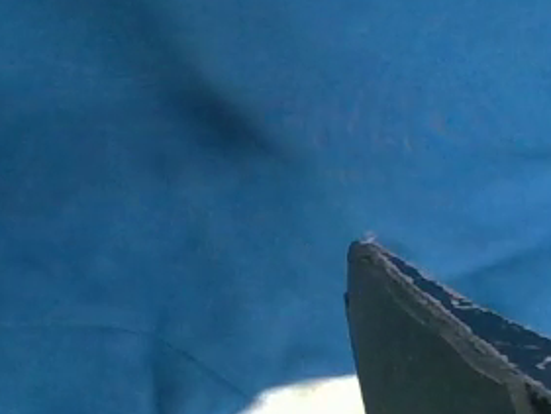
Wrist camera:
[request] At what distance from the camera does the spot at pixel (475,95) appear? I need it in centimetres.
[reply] 26.3
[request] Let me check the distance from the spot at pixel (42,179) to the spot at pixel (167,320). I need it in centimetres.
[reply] 6.0
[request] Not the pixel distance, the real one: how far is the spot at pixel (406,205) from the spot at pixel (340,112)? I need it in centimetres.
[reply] 4.4
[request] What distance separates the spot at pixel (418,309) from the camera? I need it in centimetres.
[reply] 11.2
